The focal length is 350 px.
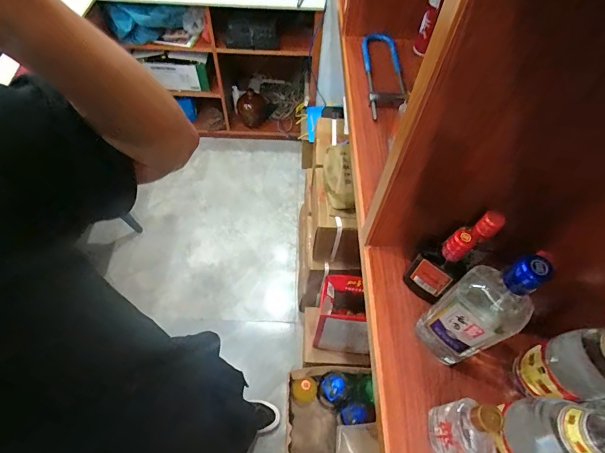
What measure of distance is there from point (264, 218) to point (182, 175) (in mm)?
527

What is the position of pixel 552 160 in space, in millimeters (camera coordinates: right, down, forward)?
(297, -78, 416)

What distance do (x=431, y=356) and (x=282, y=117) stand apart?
1.893 metres

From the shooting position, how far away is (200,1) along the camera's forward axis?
5.343 ft

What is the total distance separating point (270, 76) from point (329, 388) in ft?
5.792

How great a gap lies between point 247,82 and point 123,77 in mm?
2080

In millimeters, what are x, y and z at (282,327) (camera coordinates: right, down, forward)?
(-94, 464, 1597)

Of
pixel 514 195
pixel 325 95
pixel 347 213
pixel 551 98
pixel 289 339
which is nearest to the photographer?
pixel 551 98

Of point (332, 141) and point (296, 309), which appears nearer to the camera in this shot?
point (332, 141)

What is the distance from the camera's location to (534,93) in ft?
1.088

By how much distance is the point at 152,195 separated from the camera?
1891 millimetres

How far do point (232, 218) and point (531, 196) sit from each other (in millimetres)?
1550

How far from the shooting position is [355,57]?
2.885 feet

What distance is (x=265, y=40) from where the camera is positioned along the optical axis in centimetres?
163.0

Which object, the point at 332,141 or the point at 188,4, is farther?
the point at 188,4

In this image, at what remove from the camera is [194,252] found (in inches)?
70.19

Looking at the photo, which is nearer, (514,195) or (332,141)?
(514,195)

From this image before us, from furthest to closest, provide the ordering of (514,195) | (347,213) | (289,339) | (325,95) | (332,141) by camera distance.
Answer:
(325,95)
(289,339)
(332,141)
(347,213)
(514,195)

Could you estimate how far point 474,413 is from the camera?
35.4cm

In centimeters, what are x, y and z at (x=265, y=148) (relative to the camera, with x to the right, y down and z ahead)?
(-22.8, -47.0, 211.3)

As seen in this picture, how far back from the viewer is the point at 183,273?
1.746 metres

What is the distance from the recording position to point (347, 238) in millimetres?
1052

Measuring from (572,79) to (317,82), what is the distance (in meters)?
1.679
